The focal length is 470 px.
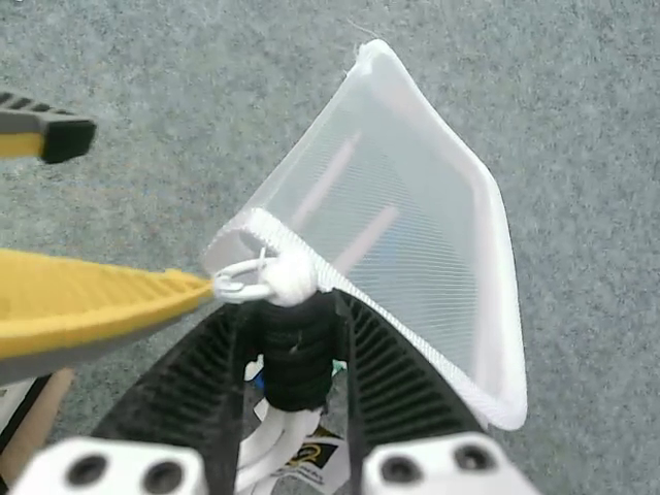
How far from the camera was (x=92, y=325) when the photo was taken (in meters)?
0.087

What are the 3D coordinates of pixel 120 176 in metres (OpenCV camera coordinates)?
(-0.117, -0.038, 0.269)

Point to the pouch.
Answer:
(402, 237)

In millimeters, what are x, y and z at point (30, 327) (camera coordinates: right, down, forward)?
(-50, 14, 80)

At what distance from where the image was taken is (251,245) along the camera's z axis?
5.05 inches

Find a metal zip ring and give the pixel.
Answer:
(239, 287)

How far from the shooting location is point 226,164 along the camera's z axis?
0.279m

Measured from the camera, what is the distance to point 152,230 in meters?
0.269

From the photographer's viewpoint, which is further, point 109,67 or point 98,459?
point 109,67

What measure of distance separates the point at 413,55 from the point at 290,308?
0.242 m

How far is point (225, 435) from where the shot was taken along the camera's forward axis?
3.42 inches

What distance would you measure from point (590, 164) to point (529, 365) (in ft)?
0.454

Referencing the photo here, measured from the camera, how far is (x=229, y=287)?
0.118 metres

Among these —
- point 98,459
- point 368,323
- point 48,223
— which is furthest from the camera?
point 48,223

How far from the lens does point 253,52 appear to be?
0.947 ft

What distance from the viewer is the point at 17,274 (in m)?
0.087

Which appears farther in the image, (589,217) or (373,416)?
(589,217)

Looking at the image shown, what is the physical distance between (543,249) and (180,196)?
0.226 m

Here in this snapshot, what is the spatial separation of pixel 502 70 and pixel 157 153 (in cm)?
22.7
